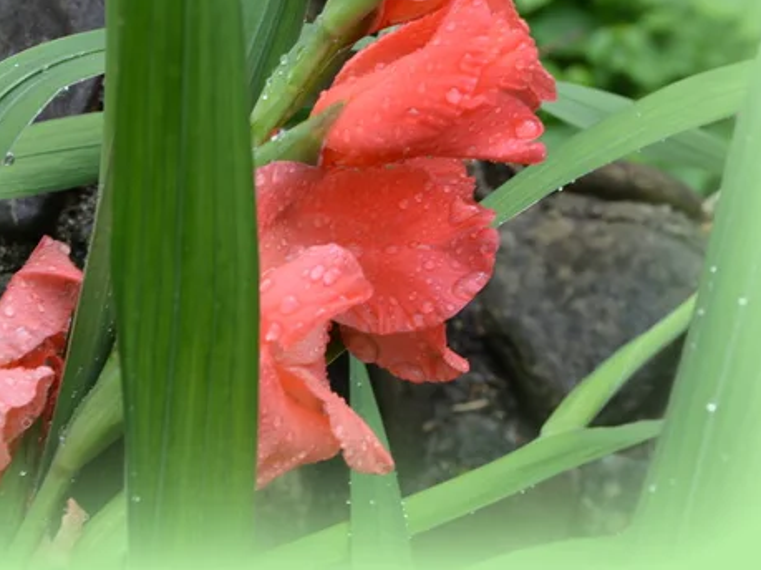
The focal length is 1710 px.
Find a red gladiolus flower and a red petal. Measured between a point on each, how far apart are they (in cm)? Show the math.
Red gladiolus flower: at (304, 367), depth ≈ 55.1 cm
Red petal: at (443, 88), depth ≈ 52.8 cm
Difference across the image ≈ 10.0 cm
Depth difference = 55.1 − 52.8 = 2.3 cm
Total distance = √(difference across the image² + depth difference²) = √(10.0² + 2.3²) = 10.3 cm
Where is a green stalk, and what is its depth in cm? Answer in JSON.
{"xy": [73, 456], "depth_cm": 59.8}
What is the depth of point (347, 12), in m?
0.566
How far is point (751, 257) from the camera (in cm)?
52.9
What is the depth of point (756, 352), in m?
0.529
